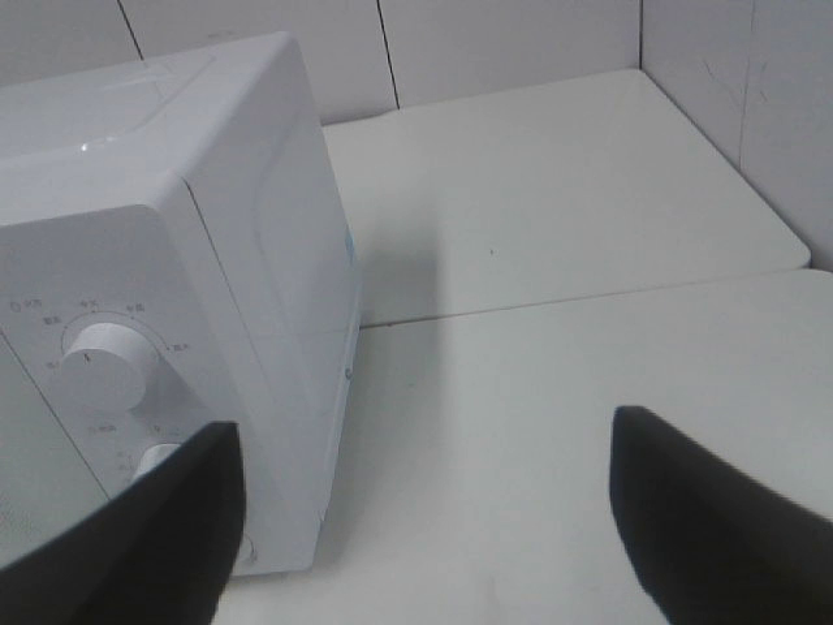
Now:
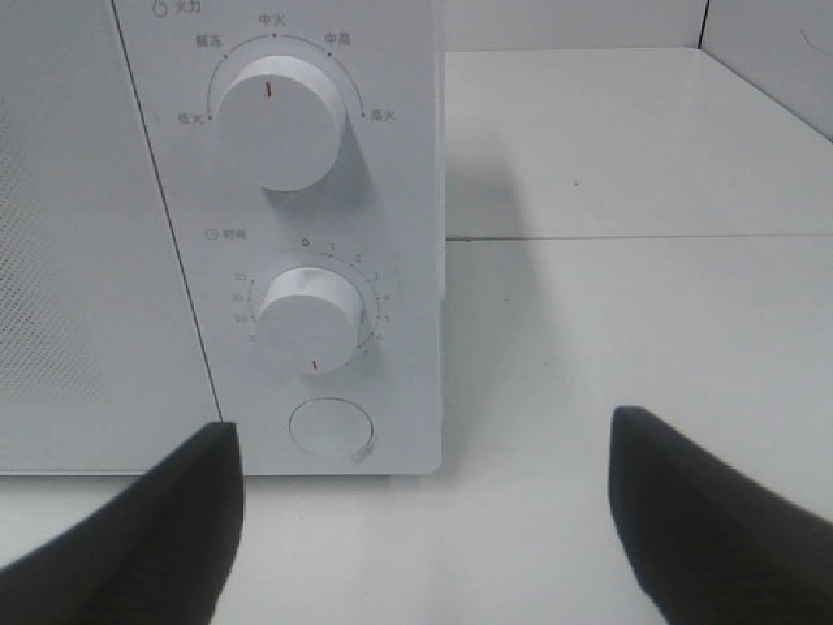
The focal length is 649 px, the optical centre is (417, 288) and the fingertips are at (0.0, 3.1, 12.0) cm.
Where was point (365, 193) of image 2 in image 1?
[187, 394]
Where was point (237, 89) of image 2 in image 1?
[67, 358]
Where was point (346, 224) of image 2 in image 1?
[182, 414]
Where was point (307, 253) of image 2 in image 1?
[161, 435]
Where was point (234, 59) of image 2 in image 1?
[72, 328]
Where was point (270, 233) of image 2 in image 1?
[131, 426]
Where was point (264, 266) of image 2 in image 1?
[134, 446]
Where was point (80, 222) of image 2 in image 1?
out of view
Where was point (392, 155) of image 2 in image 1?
[194, 366]
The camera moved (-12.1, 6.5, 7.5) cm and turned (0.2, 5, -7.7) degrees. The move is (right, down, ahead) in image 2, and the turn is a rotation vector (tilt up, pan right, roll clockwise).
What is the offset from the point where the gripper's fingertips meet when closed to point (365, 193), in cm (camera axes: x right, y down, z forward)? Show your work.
In image 1: (187, 394)
Lens distortion: small
With the camera's turn undone = (187, 394) rotated by (-0.2, -5, 7.7) degrees = (108, 363)
Parallax in x = 108 - 365 = -257 px
Pixels from centre = 108 - 417 = -309 px
Depth = (focal length × move right - pixels from centre × move ahead) / parallax = (649 × (-12.1) - (-309) × 7.5) / (-257) = (-7852.9 - (-2317.5)) / (-257) = -5535.4 / (-257) = 21.5 cm
Right of the camera = (x - centre x) × depth / focal length = (365 - 417) × 21.5 / 649 = -1.7 cm
Down from the camera = (y - centre y) × depth / focal length = (193 - 288) × 21.5 / 649 = -3.1 cm
Offset = (right, down, depth) - fingertips = (-1.7, -3.1, 21.5) - (0.0, 3.1, 12.0) = (-1.7, -6.2, 9.5) cm
Would the fingertips close on that exact spot? no
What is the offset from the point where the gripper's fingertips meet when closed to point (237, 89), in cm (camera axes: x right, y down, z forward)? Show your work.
In image 1: (67, 358)
Lens distortion: small
With the camera's turn undone = (67, 358) rotated by (-0.2, -5, 7.7) degrees = (-17, 310)
Parallax in x = -17 - 237 = -254 px
Pixels from centre = -17 - 417 = -434 px
Depth = (focal length × move right - pixels from centre × move ahead) / parallax = (649 × (-12.1) - (-434) × 7.5) / (-254) = (-7852.9 - (-3255)) / (-254) = -4597.9 / (-254) = 18.1 cm
Right of the camera = (x - centre x) × depth / focal length = (237 - 417) × 18.1 / 649 = -5.0 cm
Down from the camera = (y - centre y) × depth / focal length = (89 - 288) × 18.1 / 649 = -5.5 cm
Offset = (right, down, depth) - fingertips = (-5.0, -5.5, 18.1) - (0.0, 3.1, 12.0) = (-5.0, -8.6, 6.1) cm
Would the fingertips close on that exact spot? no
